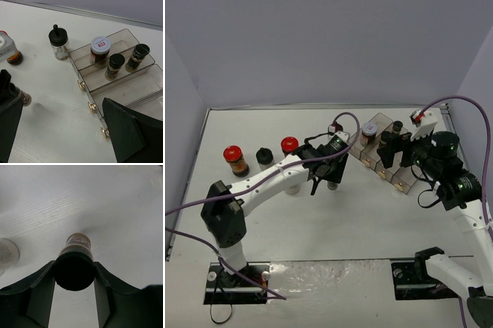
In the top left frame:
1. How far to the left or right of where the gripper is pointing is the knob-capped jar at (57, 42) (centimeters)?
left 1.4
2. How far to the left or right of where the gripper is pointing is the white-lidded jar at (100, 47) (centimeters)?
right 11.5
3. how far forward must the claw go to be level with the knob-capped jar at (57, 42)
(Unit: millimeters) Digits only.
294
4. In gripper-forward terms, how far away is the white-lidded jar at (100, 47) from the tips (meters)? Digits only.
0.261
